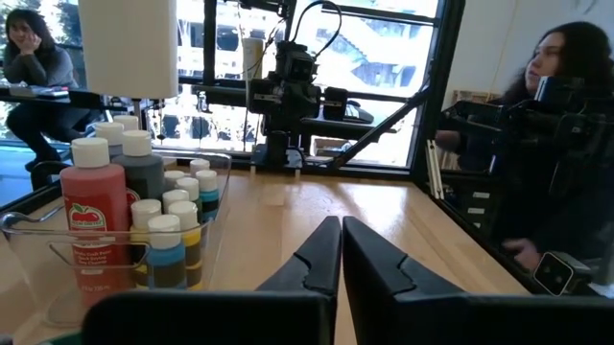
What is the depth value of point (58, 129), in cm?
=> Approx. 228.4 cm.
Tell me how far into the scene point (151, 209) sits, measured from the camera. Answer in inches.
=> Approx. 12.0 in.
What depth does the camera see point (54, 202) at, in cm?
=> Approx. 50.5 cm.
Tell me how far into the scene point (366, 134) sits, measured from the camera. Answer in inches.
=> Approx. 29.8 in.
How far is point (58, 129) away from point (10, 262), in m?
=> Approx. 2.493 m.
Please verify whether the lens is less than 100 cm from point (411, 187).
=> Yes.
